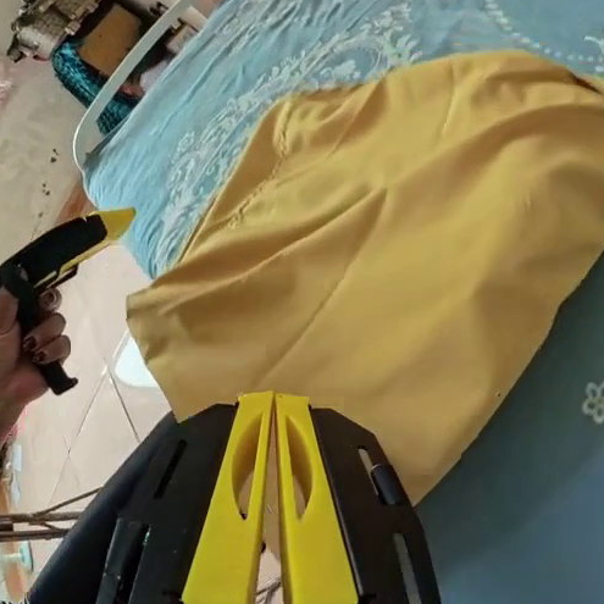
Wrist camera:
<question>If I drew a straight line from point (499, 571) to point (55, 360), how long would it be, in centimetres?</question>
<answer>~36.0 cm</answer>
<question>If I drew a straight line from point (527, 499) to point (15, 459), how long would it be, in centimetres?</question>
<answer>~375.7 cm</answer>
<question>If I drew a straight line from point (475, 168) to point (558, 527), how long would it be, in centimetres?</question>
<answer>~23.8 cm</answer>
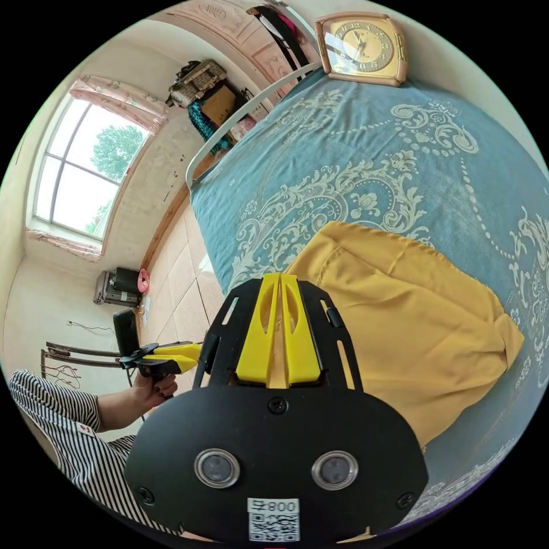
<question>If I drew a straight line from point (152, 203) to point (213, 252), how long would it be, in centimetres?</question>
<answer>~301.7 cm</answer>
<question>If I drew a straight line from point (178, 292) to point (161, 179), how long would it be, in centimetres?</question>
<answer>~201.2 cm</answer>
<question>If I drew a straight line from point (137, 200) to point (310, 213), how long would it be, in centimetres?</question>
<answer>~327.9 cm</answer>
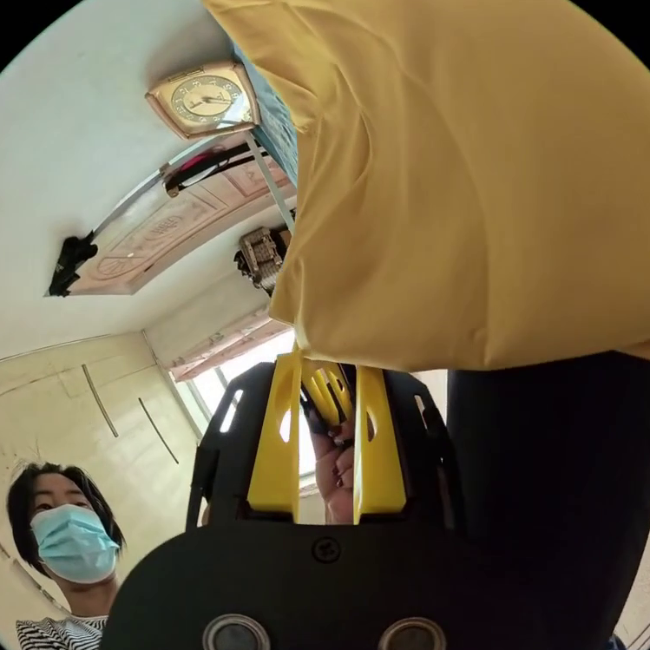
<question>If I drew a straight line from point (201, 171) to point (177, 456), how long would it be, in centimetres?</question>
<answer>~309.0 cm</answer>
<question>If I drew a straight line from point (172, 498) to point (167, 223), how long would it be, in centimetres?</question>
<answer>~280.4 cm</answer>
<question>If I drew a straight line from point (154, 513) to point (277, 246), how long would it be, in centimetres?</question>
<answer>~314.9 cm</answer>
